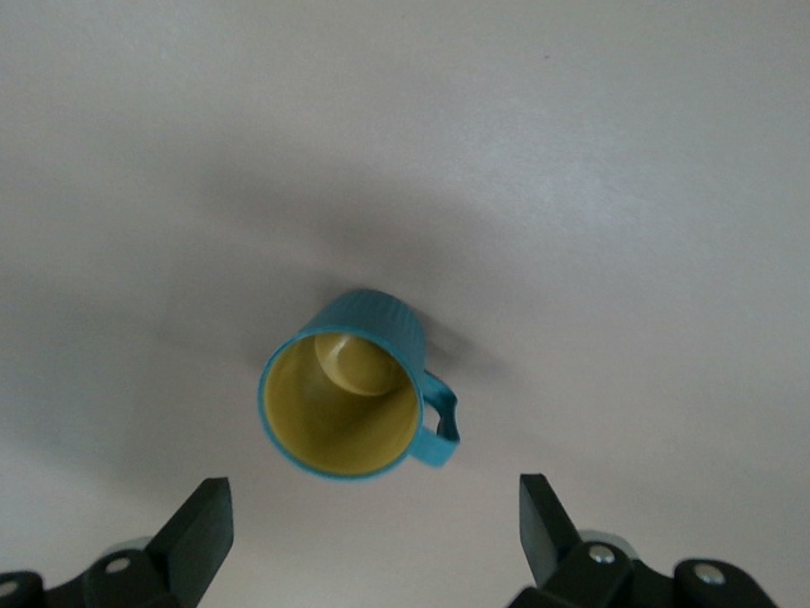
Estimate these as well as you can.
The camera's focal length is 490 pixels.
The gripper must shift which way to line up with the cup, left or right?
left
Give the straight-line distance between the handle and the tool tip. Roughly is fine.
106 mm
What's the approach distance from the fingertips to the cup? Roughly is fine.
166 mm
